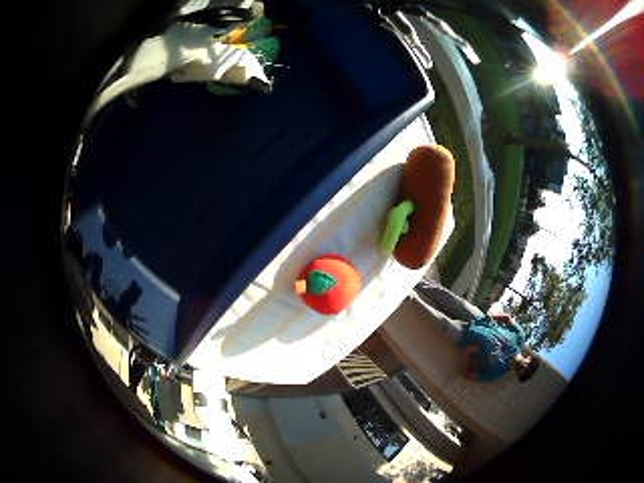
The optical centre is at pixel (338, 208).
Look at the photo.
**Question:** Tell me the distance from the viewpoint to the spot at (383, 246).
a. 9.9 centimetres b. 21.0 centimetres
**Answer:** b

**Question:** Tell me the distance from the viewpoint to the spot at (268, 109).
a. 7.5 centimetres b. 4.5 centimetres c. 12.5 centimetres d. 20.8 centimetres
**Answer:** c

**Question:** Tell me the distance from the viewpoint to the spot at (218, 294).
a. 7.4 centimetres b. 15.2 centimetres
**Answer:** a

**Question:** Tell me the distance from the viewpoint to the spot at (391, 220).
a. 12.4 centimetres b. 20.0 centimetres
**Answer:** b

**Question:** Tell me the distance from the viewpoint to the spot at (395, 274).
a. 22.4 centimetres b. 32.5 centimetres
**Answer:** b

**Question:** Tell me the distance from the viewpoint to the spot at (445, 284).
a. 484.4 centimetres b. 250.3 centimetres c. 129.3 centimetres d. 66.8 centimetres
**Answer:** b

